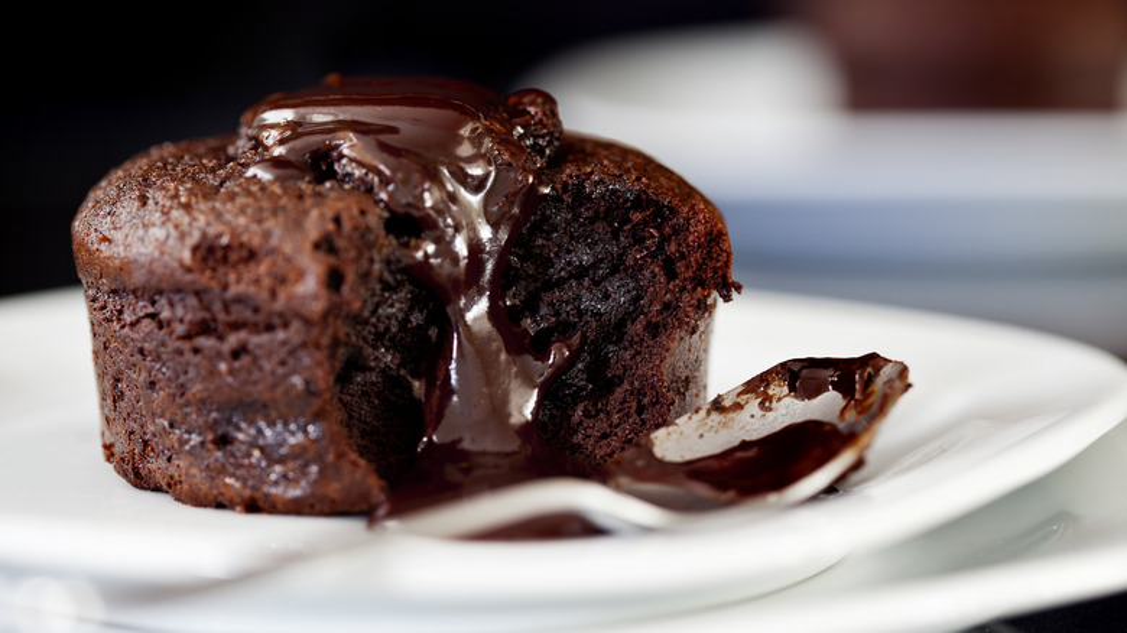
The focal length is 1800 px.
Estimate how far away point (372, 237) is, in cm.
19.6
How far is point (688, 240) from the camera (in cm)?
22.1
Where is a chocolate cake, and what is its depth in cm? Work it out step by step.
Location: (390, 301)
Edge pixels: (96, 324), (726, 272)
Size in pixels = √((726 - 96)² + (324 - 272)²) = 632 px
True size ≈ 7.2 cm
Depth = focal length · true size / size in pixels = 1800 · 7.2 / 632 = 20.5 cm
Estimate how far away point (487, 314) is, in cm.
20.5
